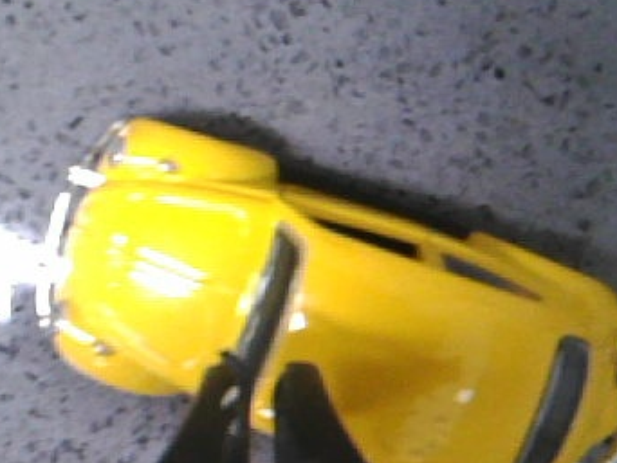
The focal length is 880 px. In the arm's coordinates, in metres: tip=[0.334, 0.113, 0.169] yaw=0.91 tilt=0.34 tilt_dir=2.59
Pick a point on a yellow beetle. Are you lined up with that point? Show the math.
Yellow beetle: pixel (489, 370)
Spot straight below the gripper: (271, 342)
Gap right in the picture ≈ 0.035 m
Gap up in the picture ≈ 0.003 m
Picture right, in the arm's axes = (cos(yaw), sin(yaw)) = (cos(0.91), sin(0.91)) = (0.614, 0.790)
Picture up, in the arm's axes = (-sin(yaw), cos(yaw)) = (-0.790, 0.614)
Move = gap right × picture right + gap up × picture up = 0.035 × (0.614, 0.790) + 0.003 × (-0.790, 0.614) = (0.019, 0.029) m
Target = tip + move = (0.334, 0.113) + (0.019, 0.029) = (0.353, 0.142) m
Distance to move = √(0.019² + 0.029²) = 0.035 m
Lined up (within 0.02 m)? 0.035 ≥ 0.02, so no
